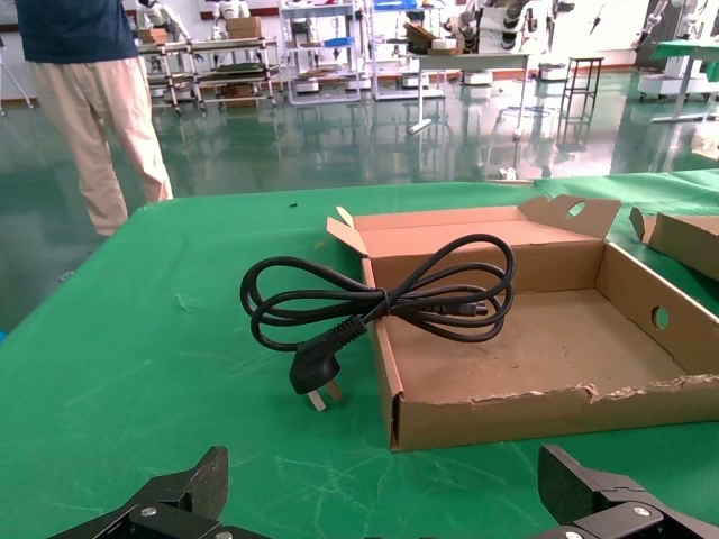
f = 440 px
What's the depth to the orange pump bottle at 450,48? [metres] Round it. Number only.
Not found.
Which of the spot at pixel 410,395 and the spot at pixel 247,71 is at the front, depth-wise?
spot at pixel 410,395
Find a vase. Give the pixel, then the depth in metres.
Not in this picture.
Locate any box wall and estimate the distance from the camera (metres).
388,359, 0.3m
